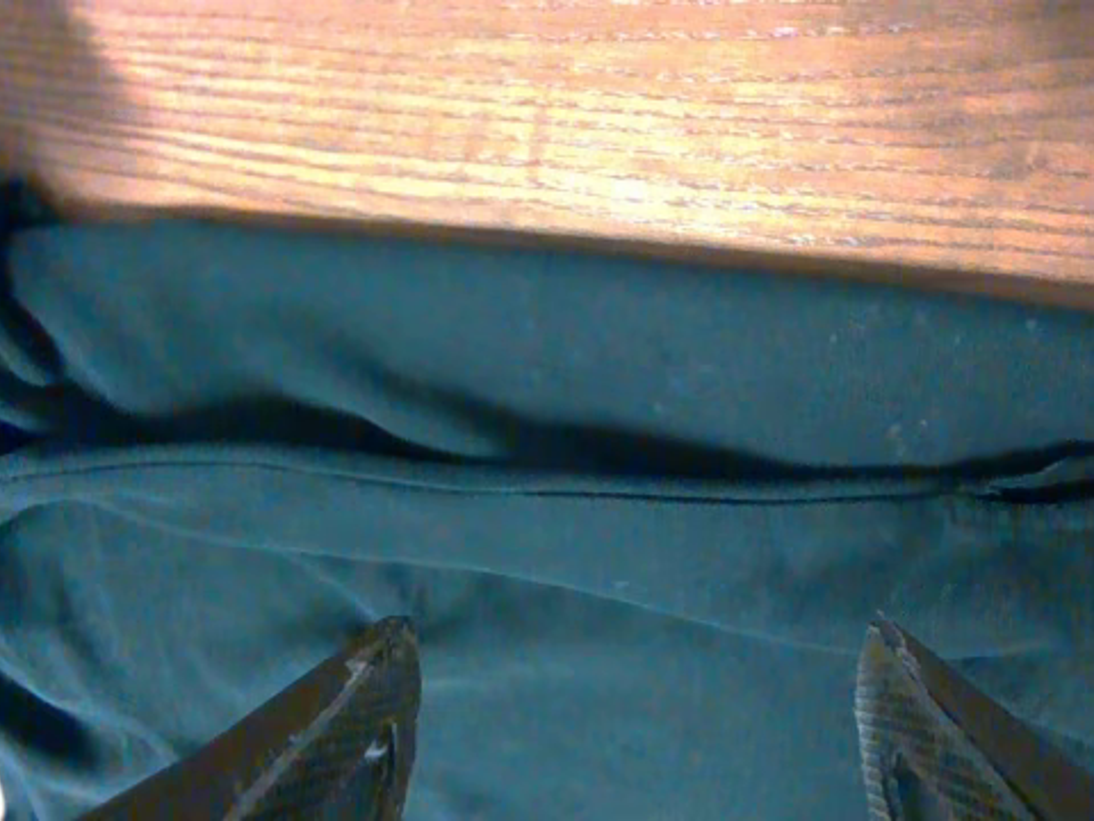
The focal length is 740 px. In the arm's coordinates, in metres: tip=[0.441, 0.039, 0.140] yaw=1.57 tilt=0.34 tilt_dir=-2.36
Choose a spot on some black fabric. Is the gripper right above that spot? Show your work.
Black fabric: at (625, 464)
Going straight down, the gripper lands at: (755, 433)
Error right in the image ≈ -0.042 m
Error up in the image ≈ -0.012 m
Image right, in the arm's axes = (cos(yaw), sin(yaw)) = (cos(1.57), sin(1.57)) = (0.001, 1.000)
Image up, in the arm's axes = (-sin(yaw), cos(yaw)) = (-1.000, 0.001)
Move = error right * image right + error up * image up = -0.042 * (0.001, 1.000) + (-0.012) * (-1.000, 0.001) = (0.012, -0.042) m
New position = tip + move = (0.441, 0.039) + (0.012, -0.042) = (0.453, -0.003) m
Distance to move = sqrt(0.012^2 + (-0.042)^2) = 0.044 m
Lined up (within 0.02 m)? 0.044 >= 0.02, so no
